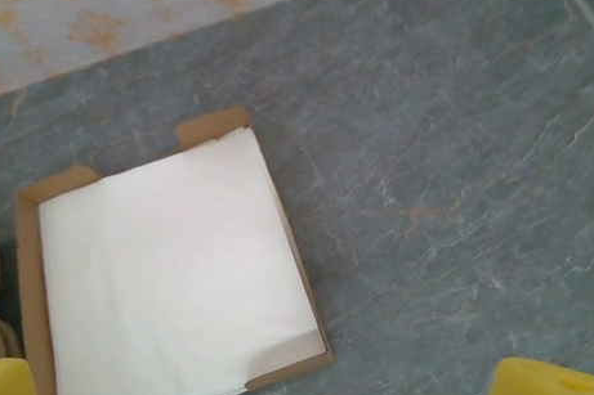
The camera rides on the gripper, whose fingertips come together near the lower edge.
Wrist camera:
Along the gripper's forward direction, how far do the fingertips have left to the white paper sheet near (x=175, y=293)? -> 24.5 centimeters from the fingertips.
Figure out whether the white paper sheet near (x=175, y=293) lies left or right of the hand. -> I'm going with left.
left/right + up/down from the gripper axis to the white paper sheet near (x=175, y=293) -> You'd move 6.5 centimeters to the left and 16.7 centimeters down.
